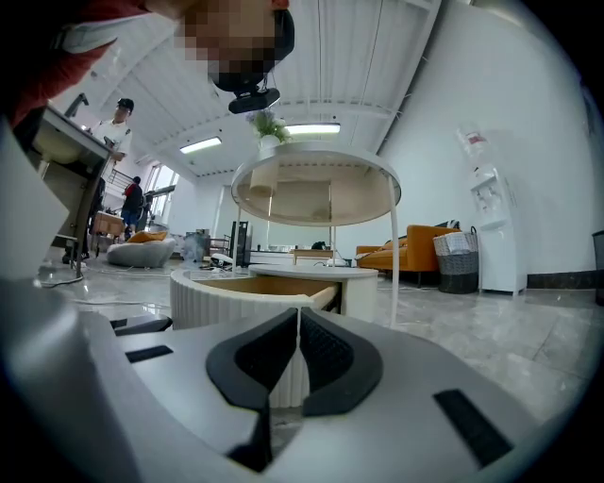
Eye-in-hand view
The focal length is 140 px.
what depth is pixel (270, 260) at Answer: Approximately 341.2 cm.
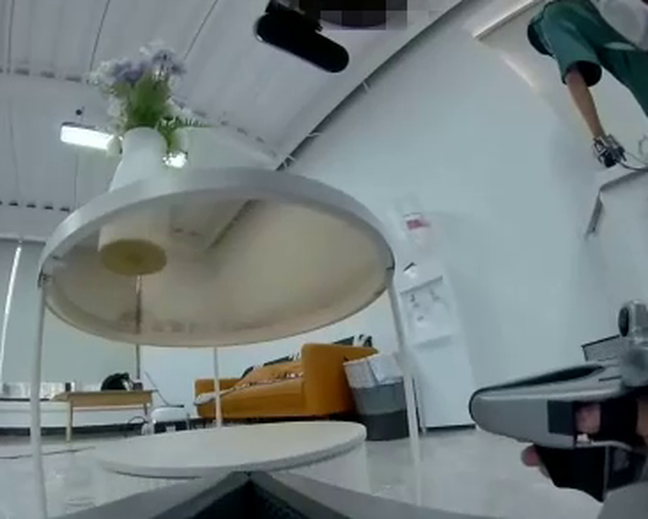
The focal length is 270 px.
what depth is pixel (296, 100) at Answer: Approximately 251.6 cm.
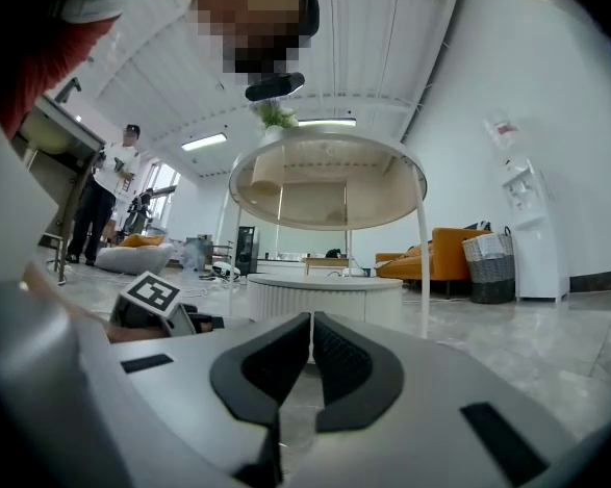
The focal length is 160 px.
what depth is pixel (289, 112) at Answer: Approximately 43.8 cm.
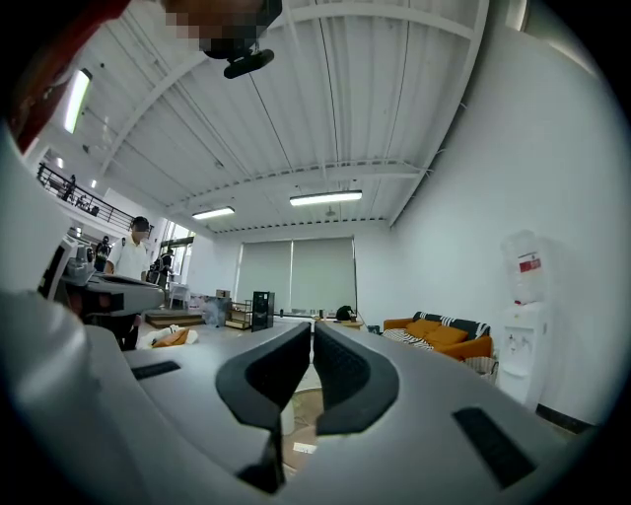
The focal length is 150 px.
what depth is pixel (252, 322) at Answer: Approximately 286.3 cm.
